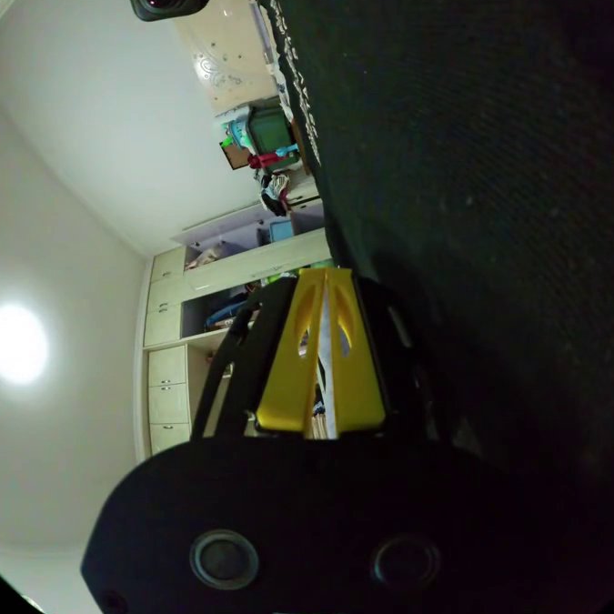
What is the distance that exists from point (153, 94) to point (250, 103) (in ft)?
3.209

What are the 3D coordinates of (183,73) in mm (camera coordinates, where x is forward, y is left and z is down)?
(1497, 1169, -2004)

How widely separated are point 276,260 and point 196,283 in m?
1.102

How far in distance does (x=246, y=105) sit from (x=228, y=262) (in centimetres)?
185.4

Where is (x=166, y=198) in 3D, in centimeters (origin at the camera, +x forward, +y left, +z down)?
(270.9, 176.1, -126.8)

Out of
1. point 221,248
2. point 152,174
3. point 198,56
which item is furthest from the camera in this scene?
point 221,248

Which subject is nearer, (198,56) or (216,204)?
(198,56)

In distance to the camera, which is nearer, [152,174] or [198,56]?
[198,56]

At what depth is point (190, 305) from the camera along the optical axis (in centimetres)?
316.5

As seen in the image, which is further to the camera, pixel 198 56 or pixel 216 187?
pixel 216 187

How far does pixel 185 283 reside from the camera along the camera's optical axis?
10.411 feet

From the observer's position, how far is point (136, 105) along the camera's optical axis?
64.27 inches

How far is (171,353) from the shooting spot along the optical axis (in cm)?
294.9

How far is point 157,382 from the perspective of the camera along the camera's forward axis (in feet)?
9.285

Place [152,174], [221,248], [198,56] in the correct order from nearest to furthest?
[198,56]
[152,174]
[221,248]

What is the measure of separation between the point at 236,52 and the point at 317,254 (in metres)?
2.204

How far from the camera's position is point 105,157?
1.991 meters

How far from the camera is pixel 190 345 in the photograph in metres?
2.989

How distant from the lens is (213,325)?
3001 millimetres

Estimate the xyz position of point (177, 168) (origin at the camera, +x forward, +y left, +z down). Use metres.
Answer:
(2.400, 1.493, -1.493)

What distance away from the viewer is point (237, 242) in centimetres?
352.1

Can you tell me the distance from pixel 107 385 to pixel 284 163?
305.0 centimetres

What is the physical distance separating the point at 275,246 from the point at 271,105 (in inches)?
64.21
